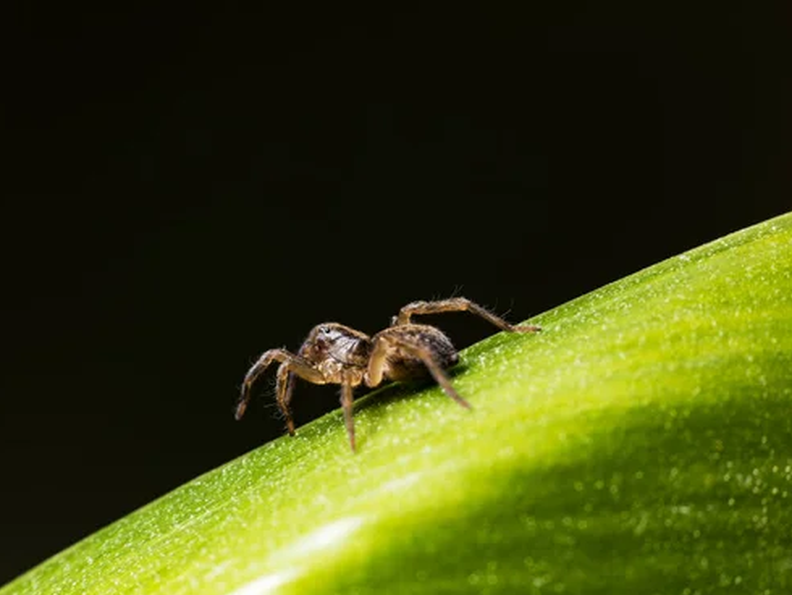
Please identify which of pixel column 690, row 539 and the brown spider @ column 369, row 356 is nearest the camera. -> pixel column 690, row 539
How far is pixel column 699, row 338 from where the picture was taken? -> 49 mm
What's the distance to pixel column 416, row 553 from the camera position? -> 46 mm
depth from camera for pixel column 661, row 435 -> 47 mm
